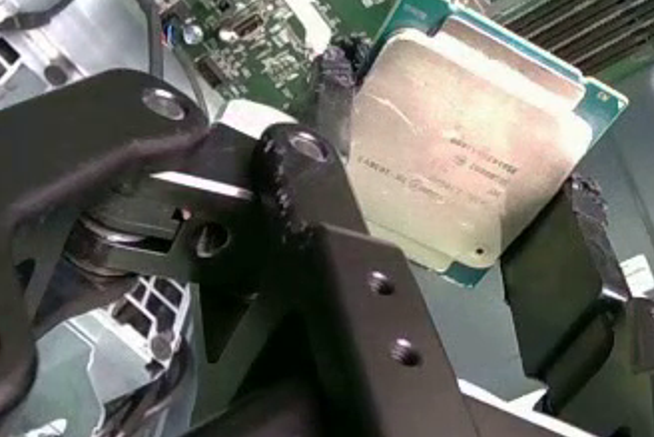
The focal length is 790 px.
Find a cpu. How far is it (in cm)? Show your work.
Pixel: (465, 156)
Opposite edges: (355, 84), (551, 196)
Span in pixels = sqrt((551 - 355)^2 + (196 - 84)^2) = 226 px
Physical span: about 4.3 cm
Distance from the camera = focal length * physical span / span in pixels = 790 * 4.3 / 226 = 15.0 cm
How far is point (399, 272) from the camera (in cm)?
9.1
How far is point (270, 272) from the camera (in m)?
0.098
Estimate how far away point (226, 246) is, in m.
0.110
